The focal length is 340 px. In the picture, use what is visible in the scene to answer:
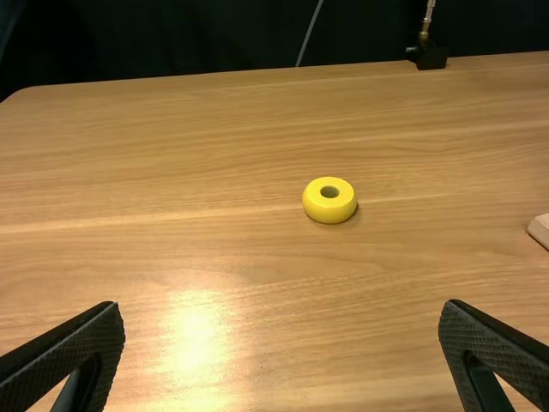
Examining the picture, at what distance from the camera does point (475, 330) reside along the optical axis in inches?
2.73

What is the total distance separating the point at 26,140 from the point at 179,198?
26.0 centimetres

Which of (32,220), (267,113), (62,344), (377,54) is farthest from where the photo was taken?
(377,54)

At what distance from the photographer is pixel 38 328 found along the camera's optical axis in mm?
231

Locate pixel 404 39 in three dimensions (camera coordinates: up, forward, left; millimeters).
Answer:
(329, 662, -252)

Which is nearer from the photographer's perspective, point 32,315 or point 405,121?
point 32,315

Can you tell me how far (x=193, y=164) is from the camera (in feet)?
1.218

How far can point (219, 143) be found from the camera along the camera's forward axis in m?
0.402

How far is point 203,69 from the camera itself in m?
0.708

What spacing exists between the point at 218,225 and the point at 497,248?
23.3 cm

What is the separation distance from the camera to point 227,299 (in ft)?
0.796

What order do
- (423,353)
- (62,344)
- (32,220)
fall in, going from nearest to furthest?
(62,344) < (423,353) < (32,220)

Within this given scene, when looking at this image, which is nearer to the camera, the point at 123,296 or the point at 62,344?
the point at 62,344

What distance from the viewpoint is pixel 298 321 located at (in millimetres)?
227

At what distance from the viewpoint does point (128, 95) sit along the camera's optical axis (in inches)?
20.36

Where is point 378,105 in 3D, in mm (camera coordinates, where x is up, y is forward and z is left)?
(136, 458, -139)

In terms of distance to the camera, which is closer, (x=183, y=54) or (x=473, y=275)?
(x=473, y=275)

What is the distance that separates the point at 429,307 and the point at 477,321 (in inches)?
6.99

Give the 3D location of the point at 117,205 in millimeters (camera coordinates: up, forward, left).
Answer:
(-1, 325, 156)

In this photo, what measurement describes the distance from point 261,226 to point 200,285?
0.075 m

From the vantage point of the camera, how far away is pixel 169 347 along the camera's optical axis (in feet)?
0.714

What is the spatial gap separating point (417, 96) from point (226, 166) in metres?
0.297

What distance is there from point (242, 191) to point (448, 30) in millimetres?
593
